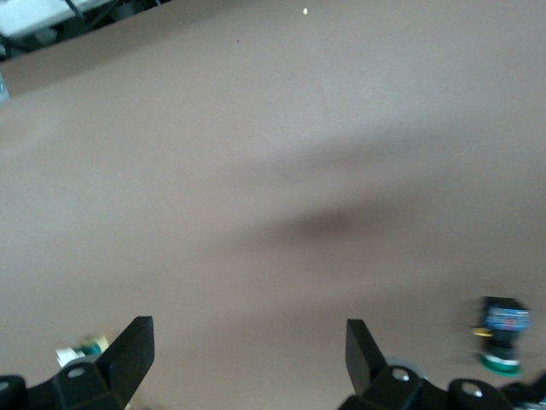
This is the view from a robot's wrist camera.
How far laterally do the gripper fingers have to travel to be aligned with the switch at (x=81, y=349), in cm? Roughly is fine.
For the switch at (x=81, y=349): 26 centimetres to the left.
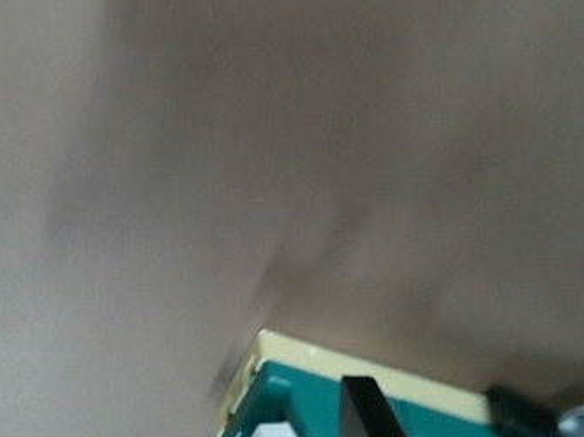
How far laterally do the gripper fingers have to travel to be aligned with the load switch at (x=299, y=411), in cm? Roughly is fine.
For the load switch at (x=299, y=411): 4 centimetres to the right.
